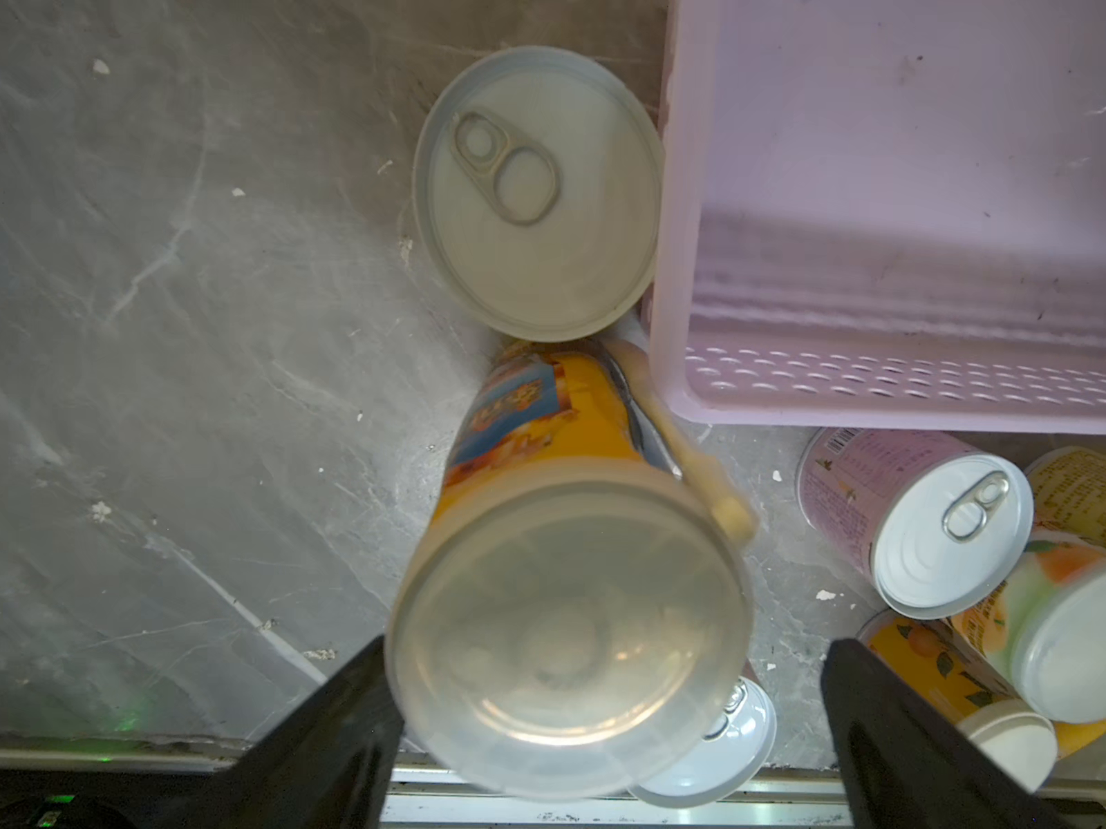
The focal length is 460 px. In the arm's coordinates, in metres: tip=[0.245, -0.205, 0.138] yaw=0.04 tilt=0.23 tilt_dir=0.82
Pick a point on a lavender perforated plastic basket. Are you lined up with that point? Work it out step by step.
Lavender perforated plastic basket: pixel (967, 197)
Where the gripper would land: (609, 663)
Offset right in the picture ≈ 0.195 m
Offset up in the picture ≈ 0.096 m
Picture right, in the arm's axes = (cos(yaw), sin(yaw)) = (cos(0.04), sin(0.04)) = (0.999, 0.040)
Picture up, in the arm's axes = (-sin(yaw), cos(yaw)) = (-0.040, 0.999)
Move = offset right × picture right + offset up × picture up = 0.195 × (0.999, 0.040) + 0.096 × (-0.040, 0.999) = (0.191, 0.104) m
Target = tip + move = (0.245, -0.205) + (0.191, 0.104) = (0.436, -0.101) m
Length of the move = √(0.191² + 0.104²) = 0.217 m
Lined up (within 0.02 m)? 0.217 ≥ 0.02, so no
